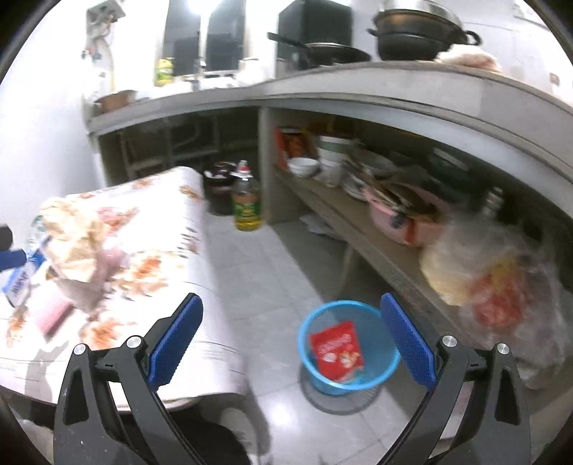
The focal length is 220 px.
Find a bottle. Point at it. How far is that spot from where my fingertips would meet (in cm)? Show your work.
Where the fingertips would meet: at (294, 296), depth ≈ 12.9 cm
Bottle: at (245, 187), depth ≈ 107.3 cm
Ahead = object depth - fingertip depth = 107.3 - 12.9 = 94.4 cm
Right of the fingertips ≈ -23.5 cm
Down from the fingertips ≈ -27.4 cm
Distance = √(ahead² + right² + down²) = √(94.4² + (-23.5)² + (-27.4)²) = 101.1 cm
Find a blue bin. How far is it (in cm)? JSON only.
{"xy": [380, 354], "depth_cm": 50.2}
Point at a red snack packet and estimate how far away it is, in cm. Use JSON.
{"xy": [335, 346], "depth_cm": 55.4}
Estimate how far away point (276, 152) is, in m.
1.00
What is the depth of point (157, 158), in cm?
129.2
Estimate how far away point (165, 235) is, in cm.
34.1
